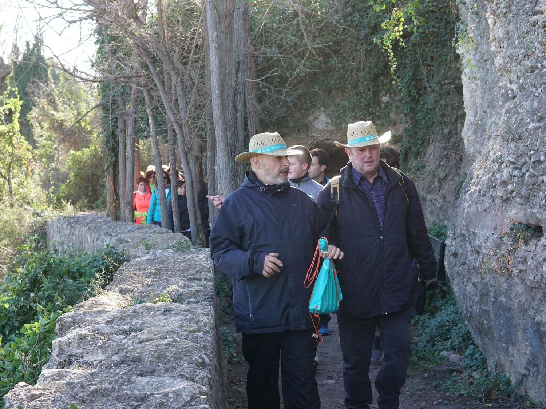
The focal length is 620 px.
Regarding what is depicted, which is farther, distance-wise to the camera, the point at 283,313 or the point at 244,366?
the point at 244,366

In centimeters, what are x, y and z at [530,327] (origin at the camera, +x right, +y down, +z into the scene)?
(196, 94, 480)

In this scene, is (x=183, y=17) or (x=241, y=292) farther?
(x=183, y=17)

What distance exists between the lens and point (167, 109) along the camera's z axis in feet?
31.0

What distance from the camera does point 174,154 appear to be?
448 inches

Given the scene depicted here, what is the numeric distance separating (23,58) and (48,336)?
952cm

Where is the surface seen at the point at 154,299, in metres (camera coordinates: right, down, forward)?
(-0.81, 0.66, 4.25)

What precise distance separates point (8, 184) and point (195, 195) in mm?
13267

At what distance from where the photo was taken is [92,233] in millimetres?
10752

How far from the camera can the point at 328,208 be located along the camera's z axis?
460 cm

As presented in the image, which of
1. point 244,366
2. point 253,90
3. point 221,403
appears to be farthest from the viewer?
point 253,90

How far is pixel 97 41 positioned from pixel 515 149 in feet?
27.7

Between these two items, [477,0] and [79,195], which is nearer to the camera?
[477,0]

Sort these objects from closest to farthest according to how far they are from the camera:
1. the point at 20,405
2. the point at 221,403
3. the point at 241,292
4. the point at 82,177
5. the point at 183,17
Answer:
the point at 20,405, the point at 221,403, the point at 241,292, the point at 183,17, the point at 82,177

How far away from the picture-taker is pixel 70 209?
18725 millimetres

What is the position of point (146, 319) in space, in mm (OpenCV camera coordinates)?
(-766, 695, 3722)

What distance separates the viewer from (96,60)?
10.4m

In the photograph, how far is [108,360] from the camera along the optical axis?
3.03 meters

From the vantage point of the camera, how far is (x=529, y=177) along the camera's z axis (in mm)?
4850

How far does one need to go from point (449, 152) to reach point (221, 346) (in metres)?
7.67

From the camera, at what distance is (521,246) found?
490 cm

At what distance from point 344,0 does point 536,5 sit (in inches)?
294

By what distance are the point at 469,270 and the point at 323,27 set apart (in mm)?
8111
